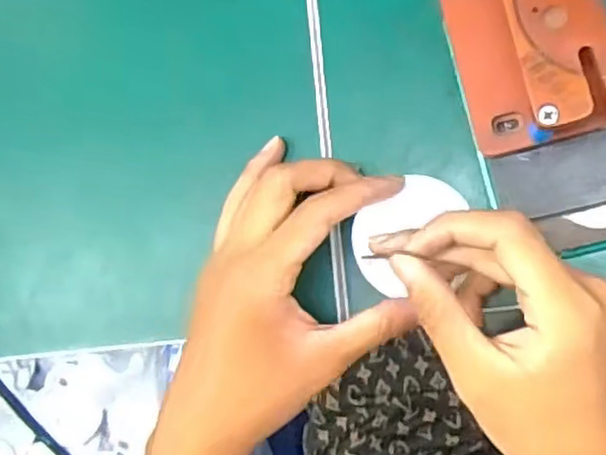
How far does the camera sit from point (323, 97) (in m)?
0.356

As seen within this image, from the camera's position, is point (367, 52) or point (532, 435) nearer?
point (532, 435)

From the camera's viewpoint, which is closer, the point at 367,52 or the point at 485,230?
the point at 485,230

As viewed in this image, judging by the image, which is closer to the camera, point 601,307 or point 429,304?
point 601,307

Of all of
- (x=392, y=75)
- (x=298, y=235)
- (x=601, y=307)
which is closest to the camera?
(x=601, y=307)

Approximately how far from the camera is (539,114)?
227 millimetres

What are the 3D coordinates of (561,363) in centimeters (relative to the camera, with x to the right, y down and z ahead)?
(10.0, 5.2, 24.9)

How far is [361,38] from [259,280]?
0.505 ft

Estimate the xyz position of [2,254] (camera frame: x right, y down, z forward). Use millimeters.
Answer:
(-170, 14, 414)

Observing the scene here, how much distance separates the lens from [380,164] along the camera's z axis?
34.8cm

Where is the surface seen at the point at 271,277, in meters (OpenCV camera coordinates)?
(-0.012, 0.021, 0.296)

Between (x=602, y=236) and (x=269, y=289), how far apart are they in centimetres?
15.2

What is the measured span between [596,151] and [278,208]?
0.472 feet

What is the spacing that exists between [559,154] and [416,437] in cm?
29.9

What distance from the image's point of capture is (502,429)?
269 millimetres

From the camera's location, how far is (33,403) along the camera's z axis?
0.830 meters

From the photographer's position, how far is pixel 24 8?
0.411m

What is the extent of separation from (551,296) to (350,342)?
10.1cm

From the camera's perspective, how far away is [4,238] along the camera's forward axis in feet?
1.365

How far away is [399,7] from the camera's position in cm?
36.8

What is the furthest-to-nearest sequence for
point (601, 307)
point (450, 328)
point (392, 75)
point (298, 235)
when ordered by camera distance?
point (392, 75), point (298, 235), point (450, 328), point (601, 307)

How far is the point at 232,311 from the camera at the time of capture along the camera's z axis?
0.302 meters

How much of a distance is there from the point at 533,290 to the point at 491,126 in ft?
0.230
